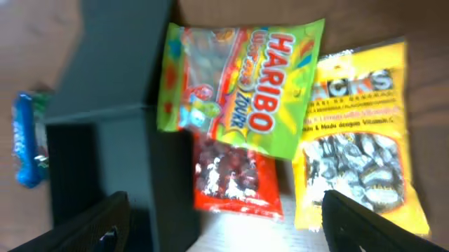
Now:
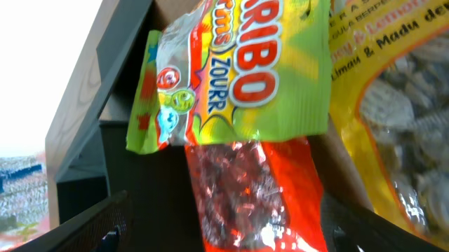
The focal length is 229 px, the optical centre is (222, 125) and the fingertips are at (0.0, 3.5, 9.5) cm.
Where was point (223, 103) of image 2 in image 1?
[242, 124]
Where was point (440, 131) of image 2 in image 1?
[327, 164]
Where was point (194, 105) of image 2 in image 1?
[219, 116]
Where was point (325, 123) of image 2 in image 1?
[293, 155]
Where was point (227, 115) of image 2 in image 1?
[244, 132]
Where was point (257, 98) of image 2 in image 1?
[261, 129]
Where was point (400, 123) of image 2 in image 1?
[317, 158]
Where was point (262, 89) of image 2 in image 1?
[265, 125]
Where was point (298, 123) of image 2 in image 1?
[281, 151]
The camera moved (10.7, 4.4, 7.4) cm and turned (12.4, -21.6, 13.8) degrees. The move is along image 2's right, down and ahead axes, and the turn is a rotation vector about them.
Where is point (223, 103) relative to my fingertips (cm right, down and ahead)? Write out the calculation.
Match in image 1: (242, 124)
Lens distortion: small
With the camera's turn undone = (242, 124) rotated by (-12.4, 21.6, -13.8) degrees = (343, 160)
Shift in x = 343 − 223 = 120 px
Pixels from centre = 343 − 222 = 121 px
Depth = (focal length × move right − pixels from centre × move ahead) / shift = (229 × 10.7 − 121 × 7.4) / 120 = (2450.3 − 895.4) / 120 = 1554.9 / 120 = 13.0 cm
Right of the camera = (x − centre x) × depth / focal length = (223 − 222) × 13.0 / 229 = 0.1 cm
Down from the camera = (y − centre y) × depth / focal length = (103 − 125) × 13.0 / 229 = -1.2 cm
Offset = (right, down, depth) − fingertips = (0.1, -1.2, 13.0) − (0.0, 3.5, 9.5) = (0.1, -4.7, 3.5) cm
Between the fingers? no
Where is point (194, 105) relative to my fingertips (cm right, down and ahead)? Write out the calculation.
Match in image 1: (219, 116)
Lens distortion: small
With the camera's turn undone = (219, 116) rotated by (-12.4, 21.6, -13.8) degrees = (313, 157)
Shift in x = 313 − 194 = 119 px
Pixels from centre = 313 − 222 = 91 px
Depth = (focal length × move right − pixels from centre × move ahead) / shift = (229 × 10.7 − 91 × 7.4) / 119 = (2450.3 − 673.4) / 119 = 1776.9 / 119 = 14.9 cm
Right of the camera = (x − centre x) × depth / focal length = (194 − 222) × 14.9 / 229 = -1.8 cm
Down from the camera = (y − centre y) × depth / focal length = (105 − 125) × 14.9 / 229 = -1.3 cm
Offset = (right, down, depth) − fingertips = (-1.8, -1.3, 14.9) − (0.0, 3.5, 9.5) = (-1.8, -4.8, 5.4) cm
Between the fingers? no
